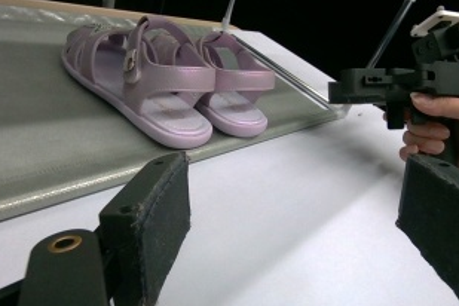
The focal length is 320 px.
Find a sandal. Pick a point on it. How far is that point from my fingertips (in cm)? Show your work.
Where the fingertips would meet: at (294, 173), depth ~ 11.4 cm
Sandal: at (150, 77), depth ~ 22.1 cm
Forward = object depth - fingertip depth = 22.1 - 11.4 = 10.7 cm
Right of the fingertips ~ -9.0 cm
Down from the fingertips ~ -5.8 cm
Total distance = sqrt(forward**2 + right**2 + down**2) = sqrt(10.7**2 + (-9.0)**2 + (-5.8)**2) = 15.1 cm
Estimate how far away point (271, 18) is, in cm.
145.6
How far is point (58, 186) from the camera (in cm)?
18.0
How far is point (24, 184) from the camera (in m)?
0.175
